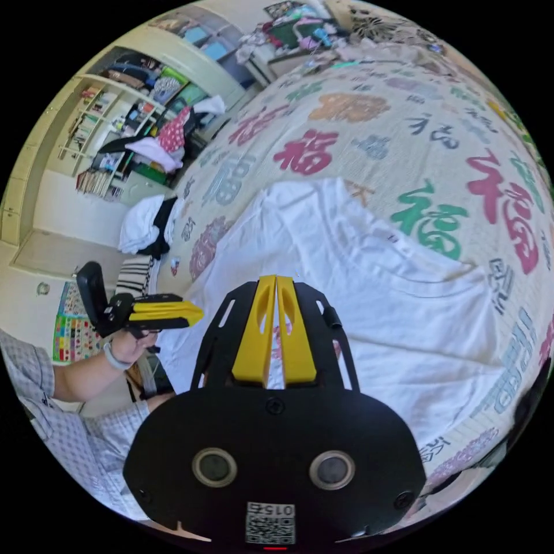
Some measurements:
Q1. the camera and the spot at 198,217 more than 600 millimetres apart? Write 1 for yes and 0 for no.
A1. 0

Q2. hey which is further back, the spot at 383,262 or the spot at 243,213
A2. spot at 243,213

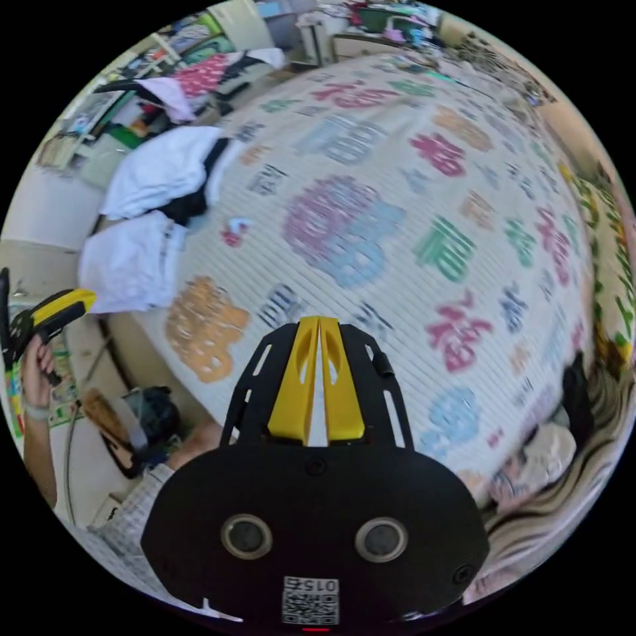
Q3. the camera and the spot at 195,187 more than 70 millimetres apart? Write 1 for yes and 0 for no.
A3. 1

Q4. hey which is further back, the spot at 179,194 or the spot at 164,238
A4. spot at 164,238

